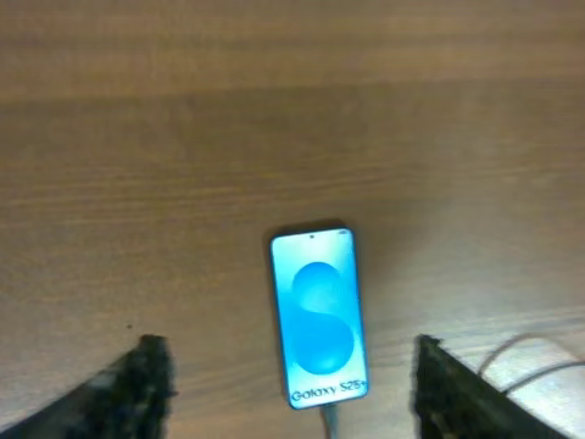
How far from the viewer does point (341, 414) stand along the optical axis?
36.7 cm

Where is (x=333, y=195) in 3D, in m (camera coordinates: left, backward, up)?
(-0.037, -0.356, 0.021)

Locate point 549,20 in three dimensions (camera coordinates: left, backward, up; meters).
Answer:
(-0.255, -0.385, 0.198)

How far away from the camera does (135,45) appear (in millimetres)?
322

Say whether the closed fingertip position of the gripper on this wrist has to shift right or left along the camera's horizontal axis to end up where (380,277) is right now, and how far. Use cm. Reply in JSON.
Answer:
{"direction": "right", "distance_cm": 8.1}

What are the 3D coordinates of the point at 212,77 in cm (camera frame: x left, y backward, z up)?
(6.7, -33.3, 11.9)

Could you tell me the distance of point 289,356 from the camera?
348mm

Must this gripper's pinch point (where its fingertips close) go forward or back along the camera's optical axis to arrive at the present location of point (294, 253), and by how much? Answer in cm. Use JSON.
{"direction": "forward", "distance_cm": 24.8}

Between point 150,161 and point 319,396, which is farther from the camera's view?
point 319,396

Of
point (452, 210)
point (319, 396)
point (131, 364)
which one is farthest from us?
point (452, 210)

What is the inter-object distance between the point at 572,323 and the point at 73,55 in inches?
21.01

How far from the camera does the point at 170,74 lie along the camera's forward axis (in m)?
0.328

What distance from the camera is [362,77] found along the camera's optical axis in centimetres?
35.5

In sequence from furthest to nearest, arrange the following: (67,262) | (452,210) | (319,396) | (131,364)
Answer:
(452,210), (319,396), (67,262), (131,364)

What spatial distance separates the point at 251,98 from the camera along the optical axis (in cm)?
34.0

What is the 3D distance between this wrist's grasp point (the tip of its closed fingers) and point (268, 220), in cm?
25.5

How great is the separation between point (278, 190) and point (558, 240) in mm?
295

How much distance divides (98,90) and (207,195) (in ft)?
0.392

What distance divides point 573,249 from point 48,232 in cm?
49.5

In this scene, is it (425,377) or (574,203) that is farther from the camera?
(574,203)

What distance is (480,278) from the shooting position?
0.385m

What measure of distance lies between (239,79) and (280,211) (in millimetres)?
118

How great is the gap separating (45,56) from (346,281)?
1.001 feet

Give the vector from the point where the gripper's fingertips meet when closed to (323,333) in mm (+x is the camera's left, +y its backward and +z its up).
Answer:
(-27, -256, -67)

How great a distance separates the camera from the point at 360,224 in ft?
1.186

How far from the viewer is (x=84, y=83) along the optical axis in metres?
0.317
